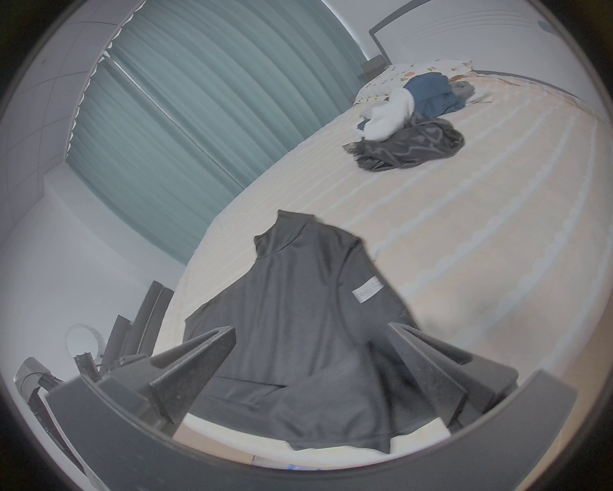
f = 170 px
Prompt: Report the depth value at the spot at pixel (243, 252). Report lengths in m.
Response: 0.506 m

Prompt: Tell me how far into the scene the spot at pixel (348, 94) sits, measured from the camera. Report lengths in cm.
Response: 115.8 cm

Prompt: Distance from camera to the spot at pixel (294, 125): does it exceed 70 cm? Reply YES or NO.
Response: YES

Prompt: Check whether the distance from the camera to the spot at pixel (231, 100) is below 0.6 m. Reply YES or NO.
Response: NO

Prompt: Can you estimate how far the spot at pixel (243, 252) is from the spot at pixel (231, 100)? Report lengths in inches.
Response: 57.6 in

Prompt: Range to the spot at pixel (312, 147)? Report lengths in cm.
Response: 80.8 cm

